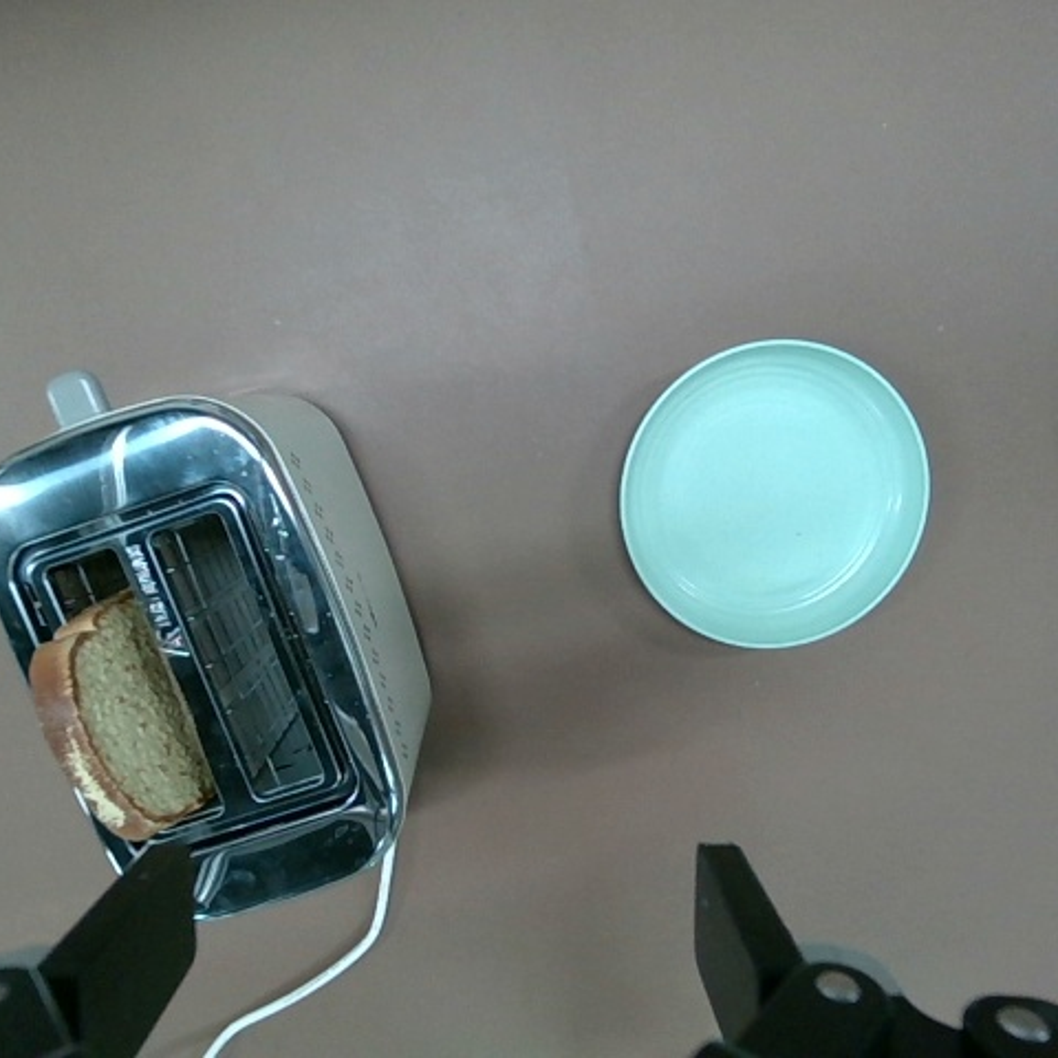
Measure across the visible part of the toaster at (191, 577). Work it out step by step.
Physical span ≈ 24.6 cm
Edge pixels: (124, 408), (315, 887)
Span in pixels = √((315 - 124)² + (887 - 408)²) = 516 px
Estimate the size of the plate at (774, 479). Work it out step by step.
Physical span ≈ 19.9 cm
Edge pixels: (620, 493), (929, 493)
Span in pixels = 929 - 620 = 309 px
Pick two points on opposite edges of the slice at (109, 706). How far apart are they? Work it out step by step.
Physical span ≈ 10.0 cm
Edge pixels: (71, 623), (164, 825)
Span in pixels = √((164 - 71)² + (825 - 623)²) = 222 px
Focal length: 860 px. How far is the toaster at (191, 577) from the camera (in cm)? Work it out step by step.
Distance from the camera = focal length × physical span / span in pixels = 860 × 24.6 / 516 = 41.0 cm
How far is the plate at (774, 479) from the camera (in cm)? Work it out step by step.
Distance from the camera = focal length × physical span / span in pixels = 860 × 19.9 / 309 = 55.4 cm
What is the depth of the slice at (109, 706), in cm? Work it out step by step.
Distance from the camera = focal length × physical span / span in pixels = 860 × 10.0 / 222 = 38.7 cm
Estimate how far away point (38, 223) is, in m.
0.535
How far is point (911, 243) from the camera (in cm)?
53.9
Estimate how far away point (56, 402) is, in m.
0.427
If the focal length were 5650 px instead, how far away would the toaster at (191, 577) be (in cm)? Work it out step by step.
Distance from the camera = focal length × physical span / span in pixels = 5650 × 24.6 / 516 = 269.4 cm
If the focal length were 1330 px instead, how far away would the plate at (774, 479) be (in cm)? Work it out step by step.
Distance from the camera = focal length × physical span / span in pixels = 1330 × 19.9 / 309 = 85.7 cm
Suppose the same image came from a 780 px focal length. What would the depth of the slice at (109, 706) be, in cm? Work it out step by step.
Distance from the camera = focal length × physical span / span in pixels = 780 × 10.0 / 222 = 35.1 cm
